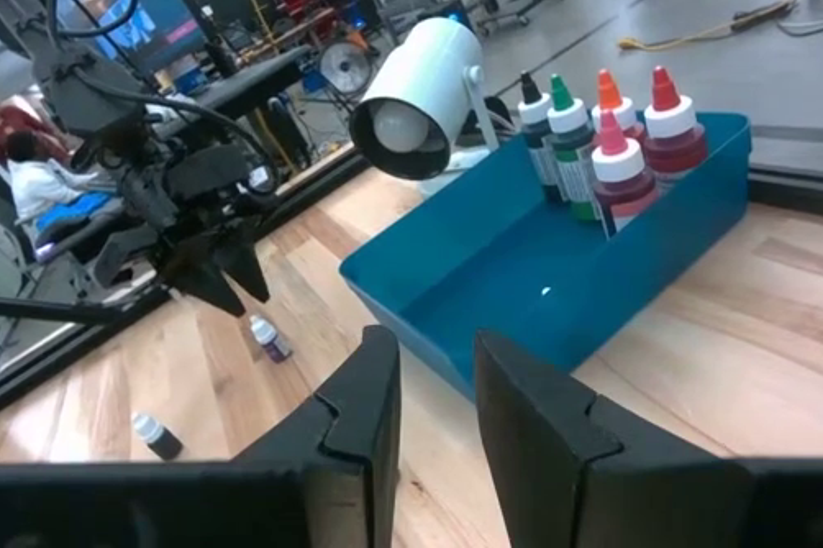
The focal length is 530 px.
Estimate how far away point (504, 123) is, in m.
0.644
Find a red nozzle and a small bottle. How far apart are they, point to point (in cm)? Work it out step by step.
Red nozzle: pixel (610, 137), depth ≈ 31.0 cm
Small bottle: pixel (672, 145), depth ≈ 32.9 cm
Offset in the image plane ≈ 4.7 cm
Depth offset = 32.9 − 31.0 = 1.9 cm
Total distance = √(offset in the image plane² + depth offset²) = √(4.7² + 1.9²) = 5.1 cm
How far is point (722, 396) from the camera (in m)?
0.267
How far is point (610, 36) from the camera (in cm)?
328.9
